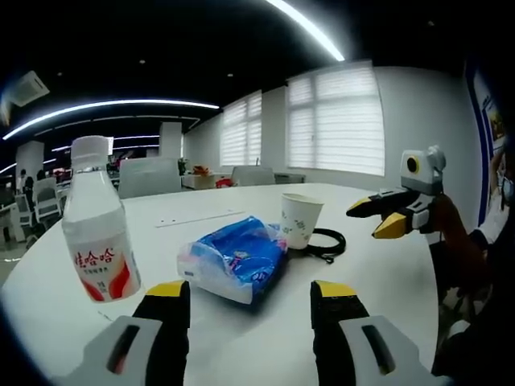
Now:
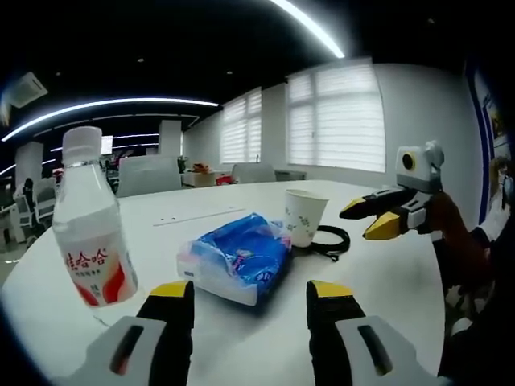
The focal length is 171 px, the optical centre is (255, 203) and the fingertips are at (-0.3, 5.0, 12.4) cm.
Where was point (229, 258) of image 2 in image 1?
[227, 259]
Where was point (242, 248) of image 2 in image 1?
[239, 249]
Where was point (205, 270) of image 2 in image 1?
[205, 270]
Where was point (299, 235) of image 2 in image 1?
[295, 237]
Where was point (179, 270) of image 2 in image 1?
[179, 270]
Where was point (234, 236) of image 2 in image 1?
[232, 238]
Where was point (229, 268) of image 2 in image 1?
[227, 269]
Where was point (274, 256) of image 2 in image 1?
[270, 257]
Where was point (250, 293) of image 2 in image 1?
[246, 292]
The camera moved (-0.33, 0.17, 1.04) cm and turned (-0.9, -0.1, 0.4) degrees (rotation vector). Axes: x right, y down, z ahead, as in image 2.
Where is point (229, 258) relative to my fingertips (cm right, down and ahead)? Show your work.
Match in image 1: (227, 259)
Lens distortion: small
Corrected for the turn = (227, 259) rotated by (0.9, 0.1, -0.4) degrees = (228, 256)
Disparity in y = 256 - 258 = -2 px, too small to triangulate
Estimated depth ~ 16.4 cm
Right of the camera ~ -2.6 cm
Down from the camera ~ 5.5 cm
Offset = (right, down, depth) - fingertips = (-2.6, 5.5, 16.4) - (-0.3, 5.0, 12.4) = (-2.3, 0.5, 4.0) cm
Is that point where the fingertips would close? no
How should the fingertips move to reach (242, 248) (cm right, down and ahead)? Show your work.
Match in image 1: (239, 249)
Lens distortion: small
Corrected for the turn = (239, 249) rotated by (0.9, 0.1, -0.4) degrees = (240, 246)
Disparity in x = 240 - 242 = -2 px, too small to triangulate
Estimated depth ~ 19.1 cm
Right of the camera = (x - centre x) * depth / focal length = (242 - 255) * 19.1 / 171 = -1.5 cm
Down from the camera = (y - centre y) * depth / focal length = (248 - 203) * 19.1 / 171 = 5.0 cm
Offset = (right, down, depth) - fingertips = (-1.5, 5.0, 19.1) - (-0.3, 5.0, 12.4) = (-1.2, 0.0, 6.7) cm
Is that point where the fingertips would close? no
